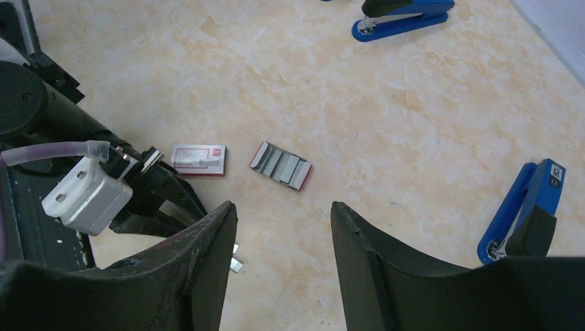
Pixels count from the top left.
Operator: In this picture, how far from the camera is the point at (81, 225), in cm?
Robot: 20.1 centimetres
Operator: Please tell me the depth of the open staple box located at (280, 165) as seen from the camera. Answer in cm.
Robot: 38.1 centimetres
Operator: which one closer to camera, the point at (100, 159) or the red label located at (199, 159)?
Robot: The point at (100, 159)
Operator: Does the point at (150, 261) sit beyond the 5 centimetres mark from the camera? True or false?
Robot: True
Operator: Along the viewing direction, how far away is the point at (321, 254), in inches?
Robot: 14.0 inches
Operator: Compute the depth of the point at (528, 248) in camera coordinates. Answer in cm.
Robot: 29.8 centimetres
